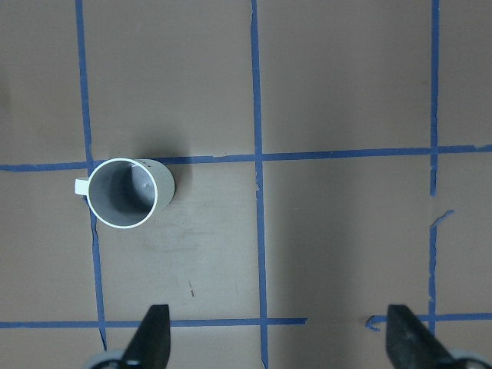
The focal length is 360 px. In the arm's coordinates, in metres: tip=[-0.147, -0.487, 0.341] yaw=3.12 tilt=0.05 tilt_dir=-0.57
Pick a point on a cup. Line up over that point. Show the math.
Cup: pixel (125, 190)
Spot straight below the gripper: (267, 207)
Gap right in the image ≈ -0.202 m
Gap up in the image ≈ 0.026 m
Image right, in the arm's axes = (cos(yaw), sin(yaw)) = (cos(3.12), sin(3.12)) = (-1.000, 0.022)
Image up, in the arm's axes = (-sin(yaw), cos(yaw)) = (-0.022, -1.000)
Move = gap right × image right + gap up × image up = -0.202 × (-1.000, 0.022) + 0.026 × (-0.022, -1.000) = (0.201, -0.030) m
New position = tip + move = (-0.147, -0.487) + (0.201, -0.030) = (0.054, -0.517) m
Distance to move = √(0.201² + (-0.030)²) = 0.203 m
Lined up before the move (within 0.02 m)? 0.203 ≥ 0.02, so no
